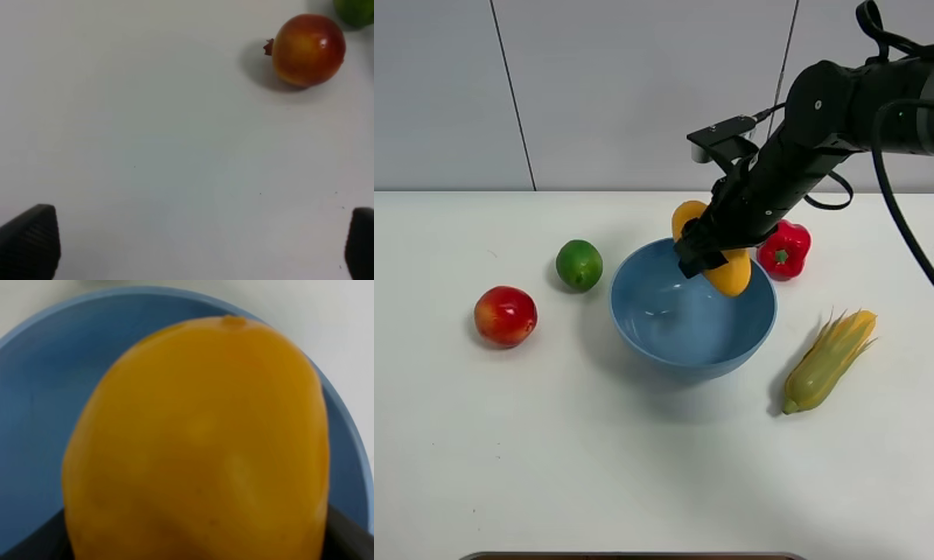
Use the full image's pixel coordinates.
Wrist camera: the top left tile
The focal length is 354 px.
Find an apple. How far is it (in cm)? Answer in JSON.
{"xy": [308, 50], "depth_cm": 38.9}
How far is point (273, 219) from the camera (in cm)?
35.8
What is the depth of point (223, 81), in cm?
45.3
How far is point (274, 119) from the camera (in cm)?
42.4
